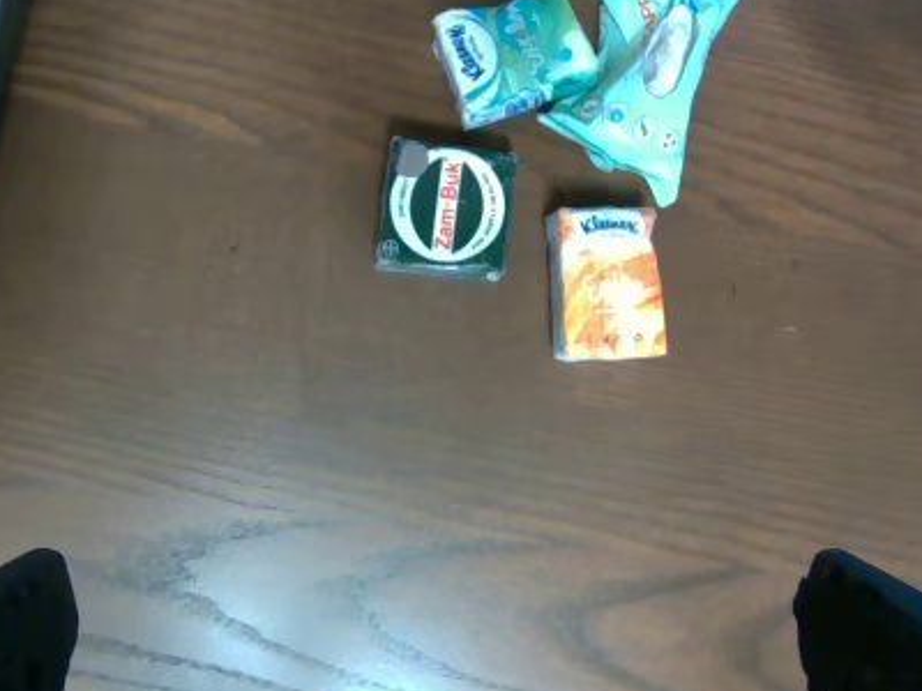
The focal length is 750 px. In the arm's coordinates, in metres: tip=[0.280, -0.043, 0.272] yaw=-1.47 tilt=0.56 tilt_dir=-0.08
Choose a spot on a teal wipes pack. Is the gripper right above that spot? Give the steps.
Teal wipes pack: pixel (667, 5)
Spot straight below the gripper: (363, 451)
Gap right in the image ≈ 0.141 m
Gap up in the image ≈ 0.219 m
Image right, in the arm's axes = (cos(yaw), sin(yaw)) = (cos(-1.47), sin(-1.47)) = (0.101, -0.995)
Image up, in the arm's axes = (-sin(yaw), cos(yaw)) = (0.995, 0.101)
Move = gap right × image right + gap up × image up = 0.141 × (0.101, -0.995) + 0.219 × (0.995, 0.101) = (0.232, -0.118) m
Goal = tip + move = (0.280, -0.043) + (0.232, -0.118) = (0.512, -0.161) m
Distance to move = √(0.232² + (-0.118)²) = 0.260 m
Lined up (within 0.02 m)? 0.260 ≥ 0.02, so no
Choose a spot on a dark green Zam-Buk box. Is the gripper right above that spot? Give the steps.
Dark green Zam-Buk box: pixel (452, 180)
Spot straight below the gripper: (363, 451)
Gap right in the image ≈ 0.038 m
Gap up in the image ≈ 0.132 m
Image right, in the arm's axes = (cos(yaw), sin(yaw)) = (cos(-1.47), sin(-1.47)) = (0.101, -0.995)
Image up, in the arm's axes = (-sin(yaw), cos(yaw)) = (0.995, 0.101)
Move = gap right × image right + gap up × image up = 0.038 × (0.101, -0.995) + 0.132 × (0.995, 0.101) = (0.135, -0.024) m
Goal = tip + move = (0.280, -0.043) + (0.135, -0.024) = (0.415, -0.067) m
Distance to move = √(0.135² + (-0.024)²) = 0.137 m
Lined up (within 0.02 m)? 0.137 ≥ 0.02, so no
